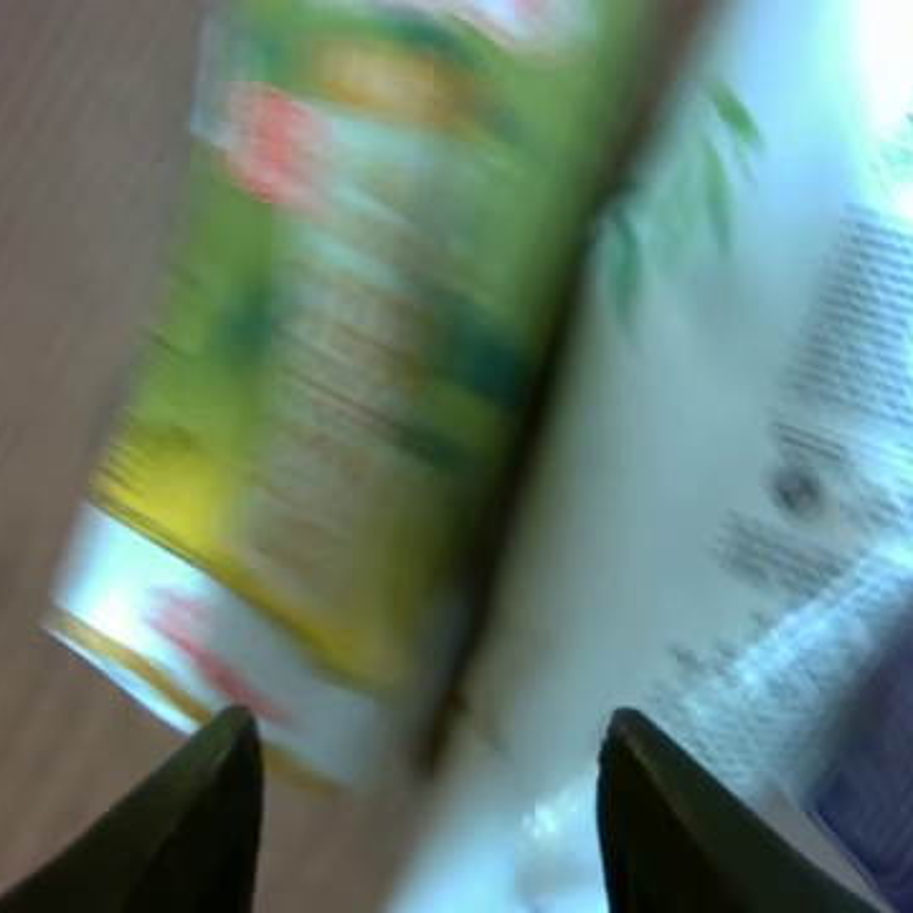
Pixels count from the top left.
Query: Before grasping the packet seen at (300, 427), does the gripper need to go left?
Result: yes
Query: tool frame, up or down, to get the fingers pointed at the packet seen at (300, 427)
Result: up
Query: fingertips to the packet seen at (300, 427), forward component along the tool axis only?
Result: 1.9 in
